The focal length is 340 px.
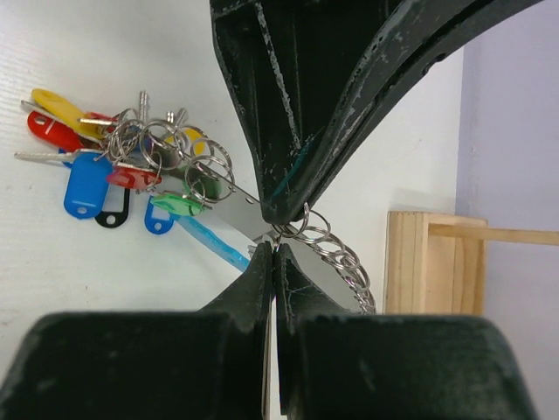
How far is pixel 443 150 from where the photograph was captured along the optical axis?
0.577 metres

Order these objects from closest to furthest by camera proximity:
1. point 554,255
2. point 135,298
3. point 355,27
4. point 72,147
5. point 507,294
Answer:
1. point 355,27
2. point 72,147
3. point 135,298
4. point 554,255
5. point 507,294

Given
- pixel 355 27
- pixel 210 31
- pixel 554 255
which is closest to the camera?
pixel 355 27

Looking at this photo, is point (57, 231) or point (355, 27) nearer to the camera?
point (355, 27)

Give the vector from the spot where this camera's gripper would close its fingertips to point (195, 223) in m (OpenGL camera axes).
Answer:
(-0.058, 0.008, -0.092)

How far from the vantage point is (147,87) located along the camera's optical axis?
24.9cm

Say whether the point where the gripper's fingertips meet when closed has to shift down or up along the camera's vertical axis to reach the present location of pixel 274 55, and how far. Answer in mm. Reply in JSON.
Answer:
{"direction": "up", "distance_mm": 67}

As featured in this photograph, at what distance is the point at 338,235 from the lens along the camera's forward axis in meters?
0.398

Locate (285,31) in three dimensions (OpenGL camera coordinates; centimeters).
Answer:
(0.2, 5.7, -10.7)

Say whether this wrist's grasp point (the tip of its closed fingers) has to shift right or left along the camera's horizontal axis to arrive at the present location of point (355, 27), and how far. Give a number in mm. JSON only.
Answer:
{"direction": "right", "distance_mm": 23}

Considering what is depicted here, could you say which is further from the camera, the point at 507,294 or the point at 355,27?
the point at 507,294

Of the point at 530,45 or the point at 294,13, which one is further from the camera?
the point at 530,45

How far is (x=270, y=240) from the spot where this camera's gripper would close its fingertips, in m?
0.009

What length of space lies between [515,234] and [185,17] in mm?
448

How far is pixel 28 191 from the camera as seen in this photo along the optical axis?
204 millimetres

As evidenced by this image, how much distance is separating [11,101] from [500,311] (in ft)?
2.265

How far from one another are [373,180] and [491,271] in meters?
0.320

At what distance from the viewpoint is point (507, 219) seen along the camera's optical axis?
57.5cm

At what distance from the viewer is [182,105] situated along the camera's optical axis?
0.268m

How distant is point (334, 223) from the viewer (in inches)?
15.50

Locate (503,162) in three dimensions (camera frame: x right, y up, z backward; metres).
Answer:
(0.390, 0.085, -0.587)

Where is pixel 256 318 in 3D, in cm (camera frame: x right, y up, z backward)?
(-0.5, -2.2, -7.1)

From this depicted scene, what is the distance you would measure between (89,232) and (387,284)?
0.369m

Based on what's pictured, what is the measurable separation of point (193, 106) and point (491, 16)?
0.742 feet

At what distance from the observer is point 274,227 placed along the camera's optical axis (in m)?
0.150

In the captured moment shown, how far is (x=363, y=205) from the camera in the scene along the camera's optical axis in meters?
0.429

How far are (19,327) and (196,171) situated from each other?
14.6 cm
